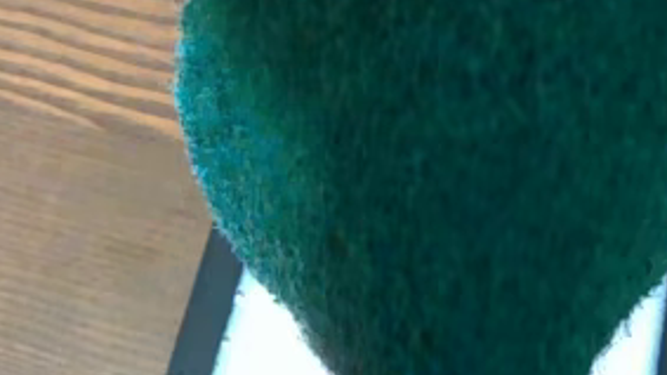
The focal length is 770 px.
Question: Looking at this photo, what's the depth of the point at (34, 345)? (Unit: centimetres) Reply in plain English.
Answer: The point at (34, 345) lies at roughly 32.8cm from the camera.

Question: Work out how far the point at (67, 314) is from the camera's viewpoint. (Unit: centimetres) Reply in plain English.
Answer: Measured from the camera, the point at (67, 314) is 32.9cm away.

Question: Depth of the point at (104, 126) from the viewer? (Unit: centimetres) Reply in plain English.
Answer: The camera is separated from the point at (104, 126) by 34.6cm.

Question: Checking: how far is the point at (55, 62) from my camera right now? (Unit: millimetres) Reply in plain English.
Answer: From where the picture was taken, the point at (55, 62) is about 354mm away.

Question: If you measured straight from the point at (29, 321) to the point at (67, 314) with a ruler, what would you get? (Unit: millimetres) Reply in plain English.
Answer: Measured point to point, the point at (29, 321) and the point at (67, 314) are 15mm apart.

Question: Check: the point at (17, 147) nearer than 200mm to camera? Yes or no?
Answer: no

